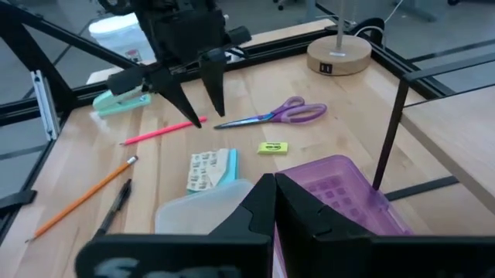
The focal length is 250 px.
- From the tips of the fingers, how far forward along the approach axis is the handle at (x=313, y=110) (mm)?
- 362mm
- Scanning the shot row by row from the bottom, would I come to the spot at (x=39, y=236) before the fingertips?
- yes
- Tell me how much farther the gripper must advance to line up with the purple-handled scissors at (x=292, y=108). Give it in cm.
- 36.3cm
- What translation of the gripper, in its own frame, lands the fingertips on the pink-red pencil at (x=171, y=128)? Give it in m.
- 0.162m to the left, 0.093m down, 0.366m forward
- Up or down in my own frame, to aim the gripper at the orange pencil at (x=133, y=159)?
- down
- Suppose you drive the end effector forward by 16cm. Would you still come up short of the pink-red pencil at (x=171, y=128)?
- yes
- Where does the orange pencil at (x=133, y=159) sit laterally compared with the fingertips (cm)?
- 21.4cm to the left
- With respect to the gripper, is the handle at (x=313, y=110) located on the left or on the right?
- right
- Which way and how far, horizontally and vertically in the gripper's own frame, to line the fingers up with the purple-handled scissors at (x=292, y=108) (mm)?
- 70mm to the right, 53mm down
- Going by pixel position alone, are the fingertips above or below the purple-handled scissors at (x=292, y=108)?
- below
